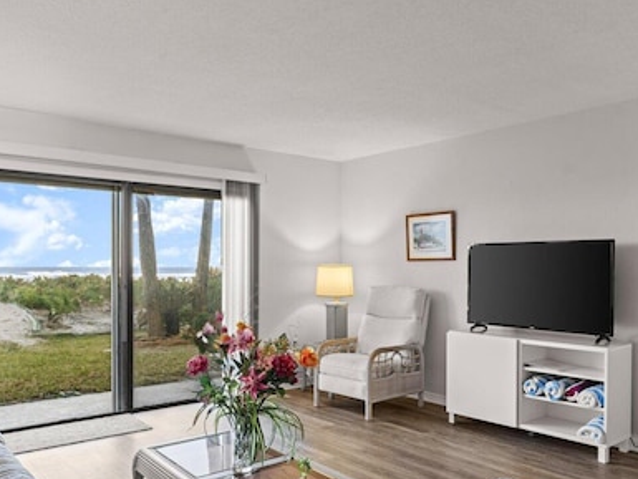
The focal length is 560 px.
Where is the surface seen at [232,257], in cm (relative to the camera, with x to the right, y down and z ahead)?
(-86, 19, 549)

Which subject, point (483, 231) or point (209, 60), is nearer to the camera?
point (209, 60)

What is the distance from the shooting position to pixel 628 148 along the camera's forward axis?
13.8 ft

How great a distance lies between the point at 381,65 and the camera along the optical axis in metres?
3.41

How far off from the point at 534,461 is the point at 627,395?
84cm

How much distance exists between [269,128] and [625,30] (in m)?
2.72

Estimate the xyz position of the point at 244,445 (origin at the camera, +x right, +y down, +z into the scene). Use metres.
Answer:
(-0.34, 0.94, 2.47)

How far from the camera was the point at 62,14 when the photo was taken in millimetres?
2629

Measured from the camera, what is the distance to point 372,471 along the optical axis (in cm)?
351

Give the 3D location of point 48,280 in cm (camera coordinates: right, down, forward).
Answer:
(-218, 34, 439)

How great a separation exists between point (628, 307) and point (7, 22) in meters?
4.27

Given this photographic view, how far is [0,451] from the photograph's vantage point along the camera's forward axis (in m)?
2.43

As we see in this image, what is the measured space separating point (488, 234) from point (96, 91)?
335 centimetres

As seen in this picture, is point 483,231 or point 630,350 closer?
point 630,350

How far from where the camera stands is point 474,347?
4566mm

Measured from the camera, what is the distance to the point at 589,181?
4.41 metres

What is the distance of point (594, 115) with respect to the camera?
14.5 feet

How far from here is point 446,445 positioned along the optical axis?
409cm

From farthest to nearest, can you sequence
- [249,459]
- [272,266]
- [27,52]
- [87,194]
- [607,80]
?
[272,266] → [87,194] → [607,80] → [27,52] → [249,459]

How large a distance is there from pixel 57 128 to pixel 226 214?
170cm

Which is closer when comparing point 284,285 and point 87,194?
point 87,194

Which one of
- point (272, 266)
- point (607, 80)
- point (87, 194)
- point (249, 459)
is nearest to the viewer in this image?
point (249, 459)

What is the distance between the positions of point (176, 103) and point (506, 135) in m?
2.74
